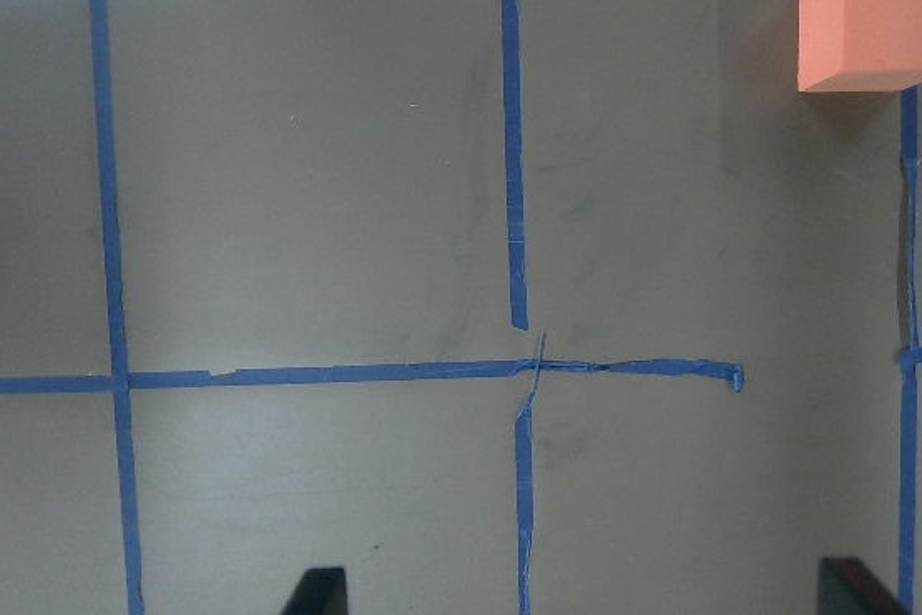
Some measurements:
Along the approach axis only, how far from the fingertips to the orange block?
[A] 20.6 inches [B] 5.2 inches [C] 10.3 inches
=> C
sideways offset the orange block vs gripper
[A] 6.7 inches left [B] 6.7 inches right
=> B
Please report the up or down distance, in the wrist camera image, between the gripper's pointing line and the orange block.
[A] 7.3 inches down [B] 7.3 inches up
=> B
